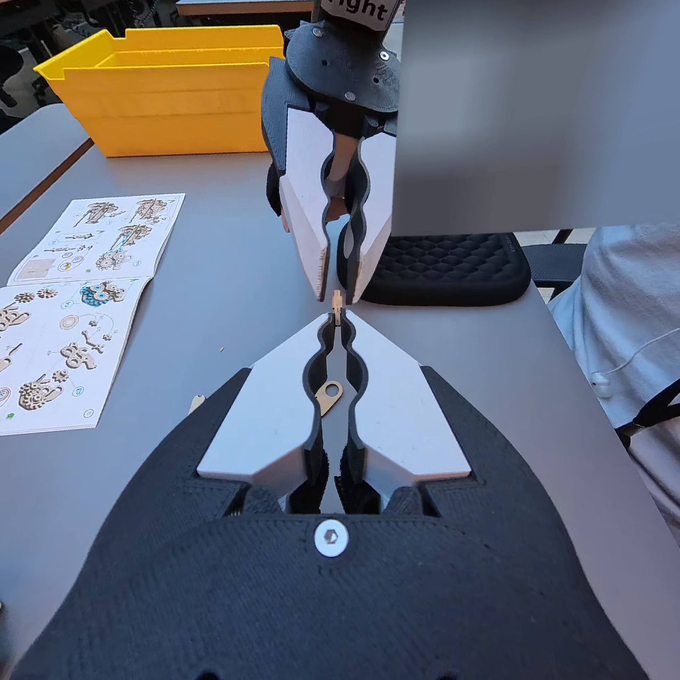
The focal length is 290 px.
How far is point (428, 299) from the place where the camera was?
0.258 meters

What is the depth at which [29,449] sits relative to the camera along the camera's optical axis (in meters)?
0.195

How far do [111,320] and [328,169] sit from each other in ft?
0.747

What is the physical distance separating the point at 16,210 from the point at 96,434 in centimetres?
36.3

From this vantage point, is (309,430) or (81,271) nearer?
(309,430)

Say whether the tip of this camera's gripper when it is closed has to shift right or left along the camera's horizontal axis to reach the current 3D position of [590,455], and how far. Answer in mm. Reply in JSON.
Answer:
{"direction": "right", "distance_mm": 167}

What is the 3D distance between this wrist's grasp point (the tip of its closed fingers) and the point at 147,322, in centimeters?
20.1

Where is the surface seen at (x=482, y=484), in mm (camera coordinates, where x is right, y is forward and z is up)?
(31, 62, -31)

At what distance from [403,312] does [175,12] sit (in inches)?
246.22

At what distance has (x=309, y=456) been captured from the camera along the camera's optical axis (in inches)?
2.81

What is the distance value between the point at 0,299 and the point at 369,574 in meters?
0.392

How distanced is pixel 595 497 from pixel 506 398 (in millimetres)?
73

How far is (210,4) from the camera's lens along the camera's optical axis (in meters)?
1.150

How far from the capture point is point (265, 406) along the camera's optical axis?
0.082m

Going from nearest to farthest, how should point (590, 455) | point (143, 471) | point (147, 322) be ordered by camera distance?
point (143, 471), point (590, 455), point (147, 322)

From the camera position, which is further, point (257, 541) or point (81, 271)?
point (81, 271)

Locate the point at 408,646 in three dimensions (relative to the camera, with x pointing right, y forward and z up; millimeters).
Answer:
(9, 39, -42)

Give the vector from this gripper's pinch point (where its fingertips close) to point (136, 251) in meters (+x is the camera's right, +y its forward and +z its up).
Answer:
(-0.217, 0.152, 0.080)

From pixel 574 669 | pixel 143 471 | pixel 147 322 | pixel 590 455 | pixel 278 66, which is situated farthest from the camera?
pixel 147 322

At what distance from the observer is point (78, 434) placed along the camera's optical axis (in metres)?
0.201

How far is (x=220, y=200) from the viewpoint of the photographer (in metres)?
0.366

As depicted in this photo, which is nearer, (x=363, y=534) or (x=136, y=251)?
(x=363, y=534)

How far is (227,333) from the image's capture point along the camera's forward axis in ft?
0.816

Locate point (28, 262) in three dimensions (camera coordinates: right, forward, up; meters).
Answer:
(-0.325, 0.298, 0.081)

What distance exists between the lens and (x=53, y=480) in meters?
0.184

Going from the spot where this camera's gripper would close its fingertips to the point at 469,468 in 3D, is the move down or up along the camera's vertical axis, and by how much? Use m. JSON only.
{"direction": "down", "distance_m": 0.044}

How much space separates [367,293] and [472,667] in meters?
0.240
